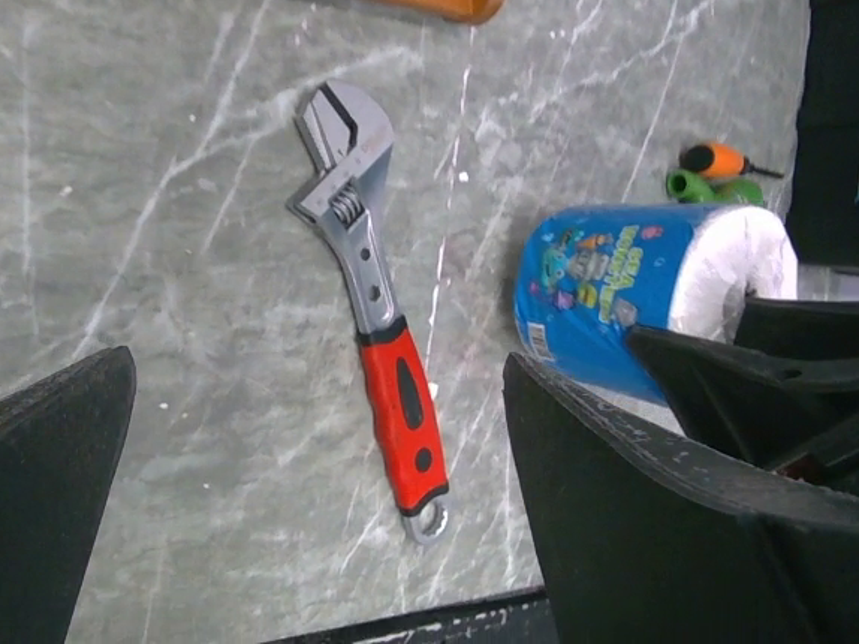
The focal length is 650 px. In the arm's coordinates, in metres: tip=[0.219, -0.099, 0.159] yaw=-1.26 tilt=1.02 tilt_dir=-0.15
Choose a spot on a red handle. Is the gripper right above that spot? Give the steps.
Red handle: pixel (407, 433)
Spot straight below the gripper: (120, 322)
Offset right in the picture ≈ 0.147 m
Offset up in the picture ≈ -0.063 m
Picture right, in the arm's axes = (cos(yaw), sin(yaw)) = (cos(-1.26), sin(-1.26)) = (0.306, -0.952)
Picture up, in the arm's axes = (-sin(yaw), cos(yaw)) = (0.952, 0.306)
Move = offset right × picture right + offset up × picture up = 0.147 × (0.306, -0.952) + (-0.063) × (0.952, 0.306) = (-0.015, -0.159) m
New position = tip + move = (0.219, -0.099) + (-0.015, -0.159) = (0.204, -0.258) m
Length of the move = √((-0.015)² + (-0.159)²) = 0.160 m
Lined up (within 0.02 m)? 0.160 ≥ 0.02, so no
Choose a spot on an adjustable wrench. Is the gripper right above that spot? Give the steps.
Adjustable wrench: pixel (341, 123)
Spot straight below the gripper: (120, 322)
Offset right in the picture ≈ 0.097 m
Offset up in the picture ≈ 0.093 m
Picture right, in the arm's axes = (cos(yaw), sin(yaw)) = (cos(-1.26), sin(-1.26)) = (0.306, -0.952)
Picture up, in the arm's axes = (-sin(yaw), cos(yaw)) = (0.952, 0.306)
Move = offset right × picture right + offset up × picture up = 0.097 × (0.306, -0.952) + 0.093 × (0.952, 0.306) = (0.118, -0.064) m
New position = tip + move = (0.219, -0.099) + (0.118, -0.064) = (0.337, -0.163) m
Length of the move = √(0.118² + (-0.064)²) = 0.134 m
Lined up (within 0.02 m)? 0.134 ≥ 0.02, so no
